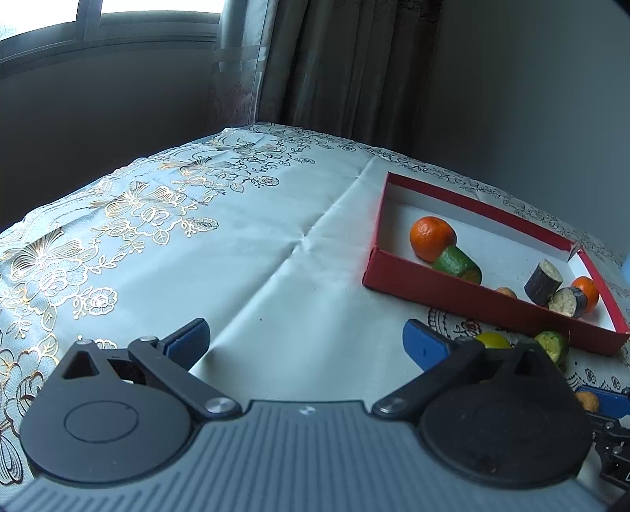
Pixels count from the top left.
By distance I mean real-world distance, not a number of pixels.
Question: How much distance lies between the spot at pixel column 259, row 440 and the spot at pixel column 60, row 184, point to point?
Answer: 0.806 m

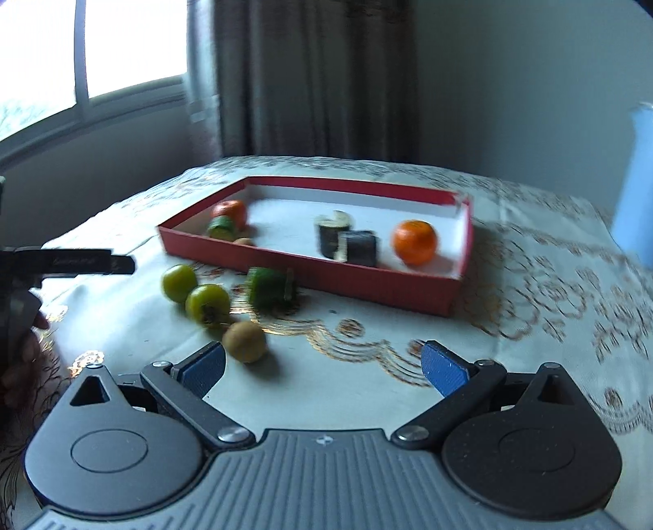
Question: How much distance lies between the spot at pixel column 468, row 96 and the spot at pixel column 564, row 377, point to point?
Answer: 1.219 m

